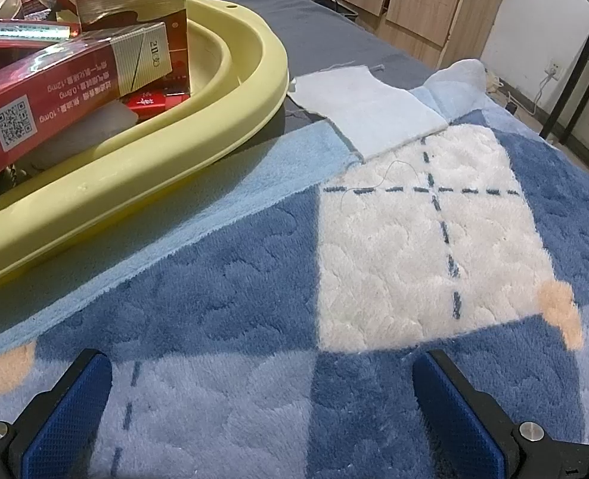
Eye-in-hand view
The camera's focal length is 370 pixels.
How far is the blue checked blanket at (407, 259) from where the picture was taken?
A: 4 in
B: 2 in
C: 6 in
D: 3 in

C

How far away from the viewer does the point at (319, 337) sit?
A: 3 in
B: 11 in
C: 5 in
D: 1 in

C

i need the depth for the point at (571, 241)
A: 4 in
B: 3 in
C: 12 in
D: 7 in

D

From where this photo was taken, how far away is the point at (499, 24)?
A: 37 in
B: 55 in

B

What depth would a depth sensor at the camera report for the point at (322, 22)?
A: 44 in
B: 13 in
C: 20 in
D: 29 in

B

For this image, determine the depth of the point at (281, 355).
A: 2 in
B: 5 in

B

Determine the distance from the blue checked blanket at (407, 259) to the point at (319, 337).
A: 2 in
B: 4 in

A

